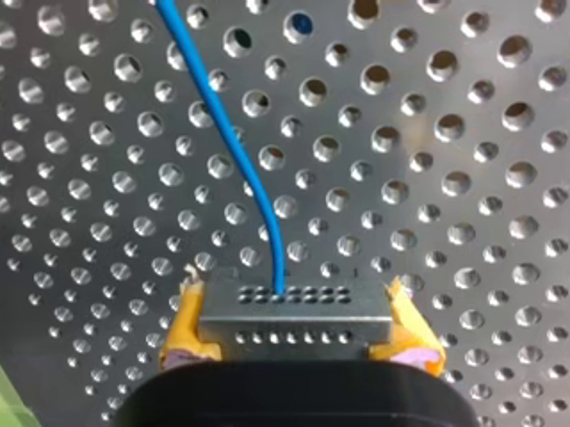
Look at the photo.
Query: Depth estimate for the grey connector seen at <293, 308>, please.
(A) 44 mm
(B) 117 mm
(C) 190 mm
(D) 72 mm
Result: B
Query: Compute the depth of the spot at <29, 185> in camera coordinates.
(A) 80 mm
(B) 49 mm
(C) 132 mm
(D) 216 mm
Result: D
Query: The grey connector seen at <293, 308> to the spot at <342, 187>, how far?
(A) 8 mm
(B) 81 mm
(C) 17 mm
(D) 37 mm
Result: B
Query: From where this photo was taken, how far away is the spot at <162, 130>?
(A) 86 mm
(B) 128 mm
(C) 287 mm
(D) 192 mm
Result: D
